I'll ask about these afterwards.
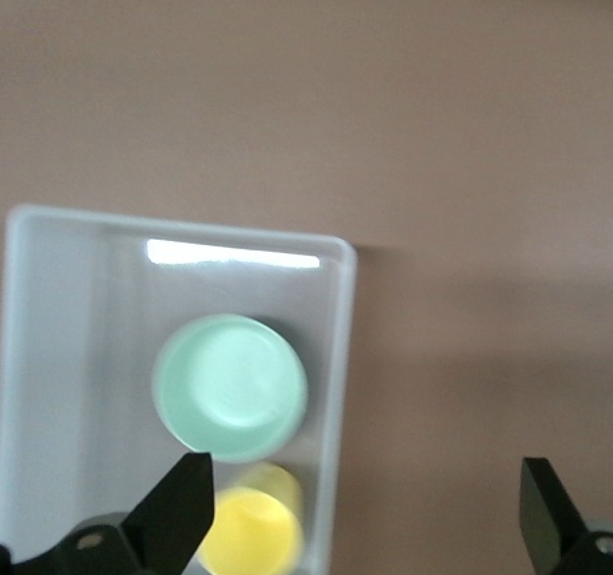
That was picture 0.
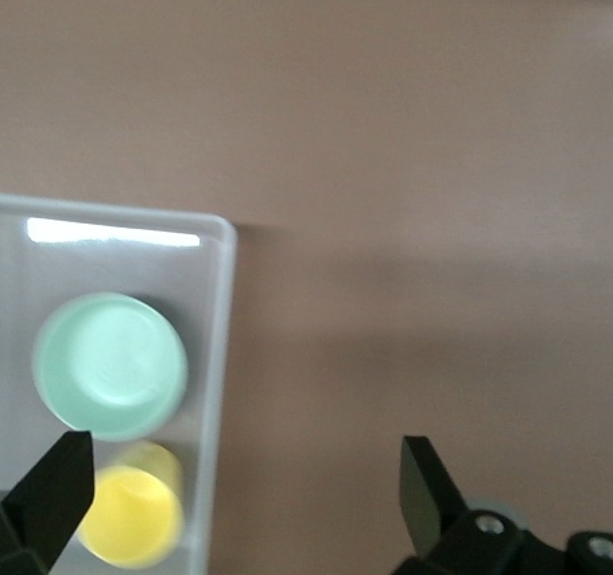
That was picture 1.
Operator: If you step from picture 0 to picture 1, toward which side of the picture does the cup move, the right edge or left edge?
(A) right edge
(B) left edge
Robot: B
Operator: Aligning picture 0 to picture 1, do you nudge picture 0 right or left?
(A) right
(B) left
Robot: B
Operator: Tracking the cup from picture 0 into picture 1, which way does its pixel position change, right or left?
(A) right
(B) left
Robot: B
